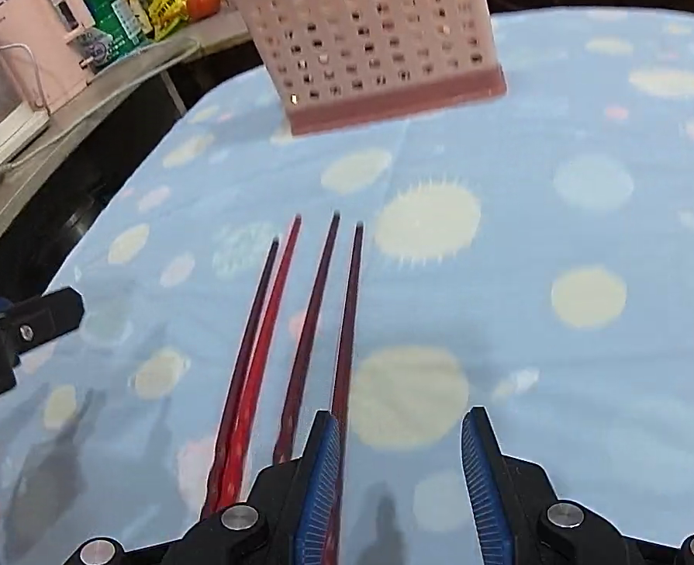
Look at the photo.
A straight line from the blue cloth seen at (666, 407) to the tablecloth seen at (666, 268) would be 2.9 inches long.
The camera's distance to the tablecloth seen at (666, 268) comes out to 7.5 inches.
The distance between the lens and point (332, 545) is 6.4 inches.
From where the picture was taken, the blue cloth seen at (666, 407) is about 5.9 inches away.
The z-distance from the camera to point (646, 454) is 5.6 inches.
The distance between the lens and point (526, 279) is 8.5 inches.
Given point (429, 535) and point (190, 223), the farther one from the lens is point (190, 223).
